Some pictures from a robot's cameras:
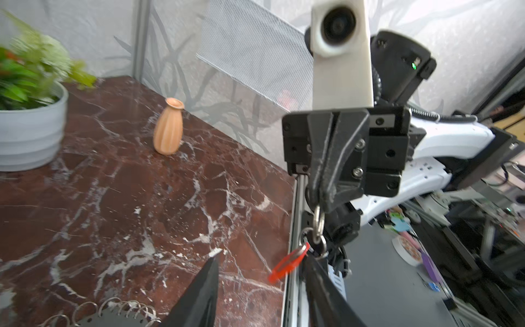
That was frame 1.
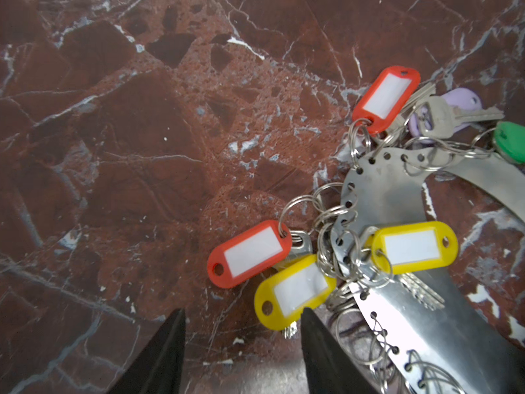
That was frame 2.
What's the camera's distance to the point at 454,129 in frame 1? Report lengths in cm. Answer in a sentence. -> Measured from the camera, the point at 454,129 in frame 1 is 30.2 centimeters away.
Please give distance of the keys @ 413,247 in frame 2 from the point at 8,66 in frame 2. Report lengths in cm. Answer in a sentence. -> The keys @ 413,247 in frame 2 and the point at 8,66 in frame 2 sit about 26.8 centimeters from each other.
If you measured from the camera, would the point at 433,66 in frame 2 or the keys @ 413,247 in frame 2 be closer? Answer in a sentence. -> Of the point at 433,66 in frame 2 and the keys @ 413,247 in frame 2, the shallower in depth is the keys @ 413,247 in frame 2.
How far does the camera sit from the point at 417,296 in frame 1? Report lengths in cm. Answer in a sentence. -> The point at 417,296 in frame 1 has a depth from the camera of 51.2 centimeters.
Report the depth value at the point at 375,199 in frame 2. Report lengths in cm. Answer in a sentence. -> The camera is separated from the point at 375,199 in frame 2 by 13.3 centimeters.
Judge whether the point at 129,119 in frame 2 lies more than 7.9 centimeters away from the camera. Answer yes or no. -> yes
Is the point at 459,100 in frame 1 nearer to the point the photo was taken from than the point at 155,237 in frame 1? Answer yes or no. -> no
